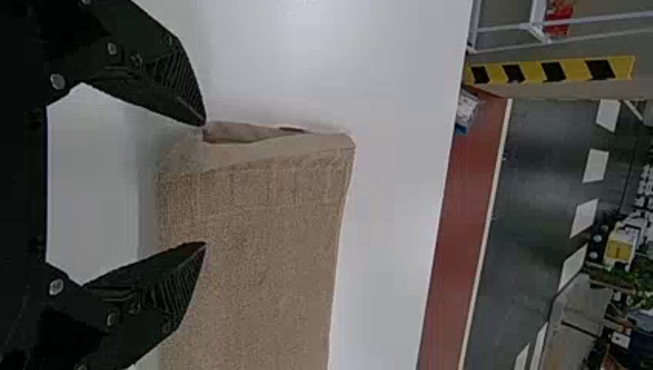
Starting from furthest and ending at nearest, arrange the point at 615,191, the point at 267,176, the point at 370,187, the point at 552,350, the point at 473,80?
the point at 615,191 > the point at 552,350 > the point at 473,80 > the point at 370,187 > the point at 267,176

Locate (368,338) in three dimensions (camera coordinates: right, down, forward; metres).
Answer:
(0.054, 0.198, 0.425)

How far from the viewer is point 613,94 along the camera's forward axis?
6.324ft

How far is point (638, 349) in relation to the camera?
10.158m

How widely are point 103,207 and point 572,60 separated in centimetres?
203.0

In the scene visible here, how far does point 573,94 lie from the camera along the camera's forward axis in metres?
2.073

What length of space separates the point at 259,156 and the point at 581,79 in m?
1.944

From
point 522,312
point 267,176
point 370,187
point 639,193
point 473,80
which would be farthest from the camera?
point 639,193

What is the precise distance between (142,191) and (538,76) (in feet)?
6.716

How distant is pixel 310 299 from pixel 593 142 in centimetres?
681.9

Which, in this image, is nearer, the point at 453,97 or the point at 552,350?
the point at 453,97

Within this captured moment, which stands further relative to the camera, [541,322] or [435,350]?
[541,322]

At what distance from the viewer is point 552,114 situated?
359.7cm

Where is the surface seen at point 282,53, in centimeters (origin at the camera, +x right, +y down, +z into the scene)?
(-3.5, -10.5, 26.8)

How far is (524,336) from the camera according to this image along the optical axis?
4695 mm

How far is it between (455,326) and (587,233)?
5784 mm

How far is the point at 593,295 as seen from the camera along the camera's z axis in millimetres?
7530

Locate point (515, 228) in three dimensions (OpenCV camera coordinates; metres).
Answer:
(1.961, 0.471, 3.450)

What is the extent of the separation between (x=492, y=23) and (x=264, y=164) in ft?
6.781

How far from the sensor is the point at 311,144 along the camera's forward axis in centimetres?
28.8

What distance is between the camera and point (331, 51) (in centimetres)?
30.0

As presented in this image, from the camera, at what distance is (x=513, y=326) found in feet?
13.637

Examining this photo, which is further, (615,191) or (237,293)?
(615,191)
